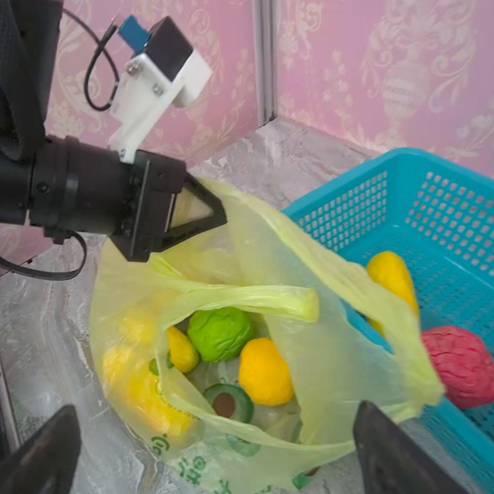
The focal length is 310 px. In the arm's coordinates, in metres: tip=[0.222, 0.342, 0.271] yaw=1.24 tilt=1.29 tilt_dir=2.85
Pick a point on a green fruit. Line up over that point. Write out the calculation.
Green fruit: at (219, 331)
Going straight down, the gripper lands: below the picture
Gap right in the picture ≈ -0.019 m
Gap up in the picture ≈ 0.156 m
Picture right, in the arm's axes = (cos(yaw), sin(yaw)) = (cos(1.24), sin(1.24)) = (0.325, 0.946)
Picture up, in the arm's axes = (-sin(yaw), cos(yaw)) = (-0.946, 0.325)
Move = gap right × picture right + gap up × picture up = -0.019 × (0.325, 0.946) + 0.156 × (-0.946, 0.325) = (-0.154, 0.033) m
Goal = tip + move = (0.222, 0.342) + (-0.154, 0.033) = (0.068, 0.375) m
Distance to move = √((-0.154)² + 0.033²) = 0.157 m
Already lined up (within 0.02 m)? 0.157 ≥ 0.02, so no
